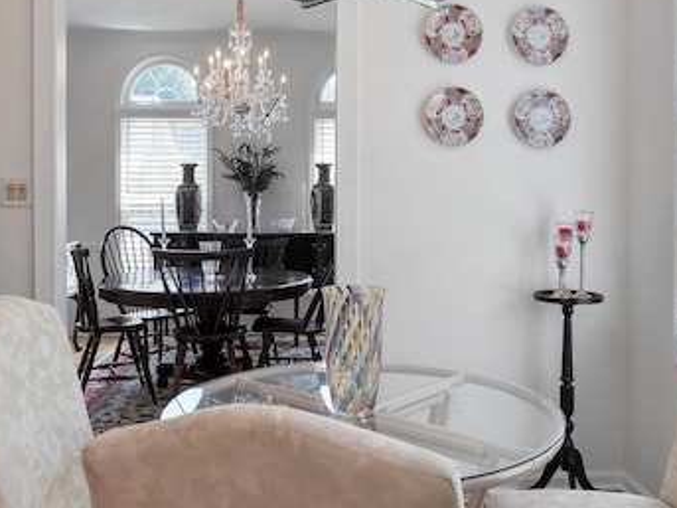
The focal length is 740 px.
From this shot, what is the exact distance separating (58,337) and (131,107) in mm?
5513

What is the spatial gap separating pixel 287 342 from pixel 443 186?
10.6 ft

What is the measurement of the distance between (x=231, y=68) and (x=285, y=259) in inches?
60.8

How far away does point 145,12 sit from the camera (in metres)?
6.14

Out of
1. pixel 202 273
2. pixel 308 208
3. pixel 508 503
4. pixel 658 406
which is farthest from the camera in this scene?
pixel 308 208

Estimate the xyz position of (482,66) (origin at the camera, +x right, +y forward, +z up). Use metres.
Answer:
(0.60, 3.00, 0.78)

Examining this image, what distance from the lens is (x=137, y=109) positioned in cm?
699

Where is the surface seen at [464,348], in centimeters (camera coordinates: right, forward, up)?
(53, 310, -39)

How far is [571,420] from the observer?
302 cm

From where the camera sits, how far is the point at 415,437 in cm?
178

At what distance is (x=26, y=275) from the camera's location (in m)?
3.03

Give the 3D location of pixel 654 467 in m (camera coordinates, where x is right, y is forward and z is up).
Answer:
(1.23, 2.92, -0.82)

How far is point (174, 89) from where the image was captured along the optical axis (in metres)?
7.05

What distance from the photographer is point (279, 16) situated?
20.6 ft

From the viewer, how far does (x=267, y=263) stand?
16.5 feet

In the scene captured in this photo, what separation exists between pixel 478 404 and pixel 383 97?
143 cm

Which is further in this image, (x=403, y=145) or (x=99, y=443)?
(x=403, y=145)

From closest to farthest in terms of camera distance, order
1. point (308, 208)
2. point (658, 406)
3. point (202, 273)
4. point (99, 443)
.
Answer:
point (99, 443)
point (658, 406)
point (202, 273)
point (308, 208)

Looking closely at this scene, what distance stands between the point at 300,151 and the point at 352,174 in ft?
13.1

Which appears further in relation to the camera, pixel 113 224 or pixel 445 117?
pixel 113 224

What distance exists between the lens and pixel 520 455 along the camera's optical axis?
164 centimetres

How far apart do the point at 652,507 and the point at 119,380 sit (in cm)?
388
